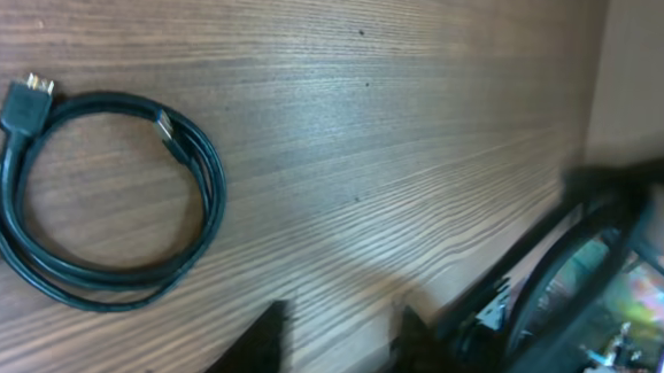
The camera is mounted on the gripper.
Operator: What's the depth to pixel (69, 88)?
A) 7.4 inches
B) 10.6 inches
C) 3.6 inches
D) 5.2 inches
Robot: A)
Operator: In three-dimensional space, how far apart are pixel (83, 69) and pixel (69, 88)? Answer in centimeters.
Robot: 1.2 centimeters
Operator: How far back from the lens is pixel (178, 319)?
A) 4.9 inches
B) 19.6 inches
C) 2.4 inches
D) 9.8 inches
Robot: D)
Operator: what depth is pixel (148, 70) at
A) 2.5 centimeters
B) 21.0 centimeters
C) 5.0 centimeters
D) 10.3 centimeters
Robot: B)
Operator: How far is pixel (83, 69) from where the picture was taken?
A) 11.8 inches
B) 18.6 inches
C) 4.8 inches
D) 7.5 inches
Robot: D)
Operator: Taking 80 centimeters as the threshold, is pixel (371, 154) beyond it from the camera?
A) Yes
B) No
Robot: B)
